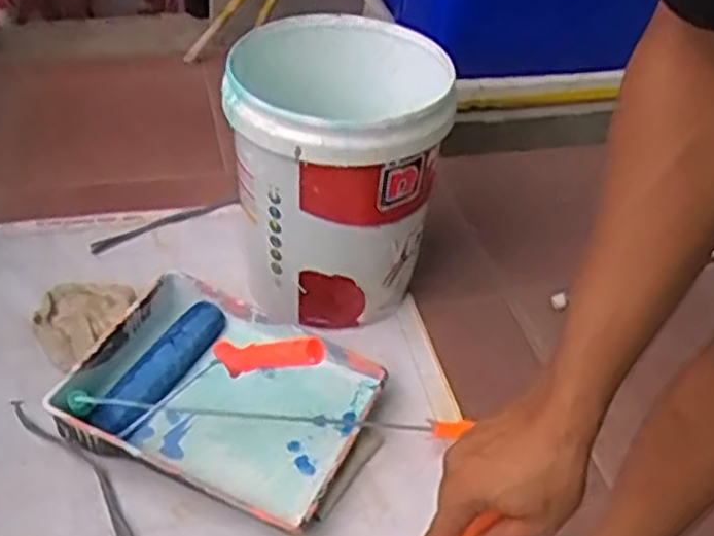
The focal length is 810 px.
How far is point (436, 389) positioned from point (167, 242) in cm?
46.0

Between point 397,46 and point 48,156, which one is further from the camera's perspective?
point 48,156

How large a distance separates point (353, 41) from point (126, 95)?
541 mm

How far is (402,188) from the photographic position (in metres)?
0.98

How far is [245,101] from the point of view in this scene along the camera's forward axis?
3.053 feet

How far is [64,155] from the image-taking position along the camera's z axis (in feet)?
4.43

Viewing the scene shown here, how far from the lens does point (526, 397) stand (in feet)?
1.70

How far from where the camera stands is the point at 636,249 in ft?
1.48

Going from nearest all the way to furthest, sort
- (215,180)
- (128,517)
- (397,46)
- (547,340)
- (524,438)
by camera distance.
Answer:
(524,438) → (128,517) → (397,46) → (547,340) → (215,180)

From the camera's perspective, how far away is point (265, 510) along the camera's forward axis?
2.933 feet

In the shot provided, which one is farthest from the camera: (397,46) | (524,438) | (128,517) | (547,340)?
(547,340)

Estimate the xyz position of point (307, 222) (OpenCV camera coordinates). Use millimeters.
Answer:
(-62, -56, 1002)

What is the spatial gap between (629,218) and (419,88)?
0.66m

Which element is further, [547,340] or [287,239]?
[547,340]

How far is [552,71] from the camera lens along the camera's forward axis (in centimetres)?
133.8

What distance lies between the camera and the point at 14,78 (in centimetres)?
141.8

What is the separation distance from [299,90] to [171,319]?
0.34 metres

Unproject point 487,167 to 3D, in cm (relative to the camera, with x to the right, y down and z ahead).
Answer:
(21.2, -16.4, 132.4)

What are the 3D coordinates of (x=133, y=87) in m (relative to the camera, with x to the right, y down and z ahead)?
(-0.393, -0.316, 1.421)

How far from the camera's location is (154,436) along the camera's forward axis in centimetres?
94.0

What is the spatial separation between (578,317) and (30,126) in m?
1.28

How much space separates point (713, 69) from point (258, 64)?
2.283 ft
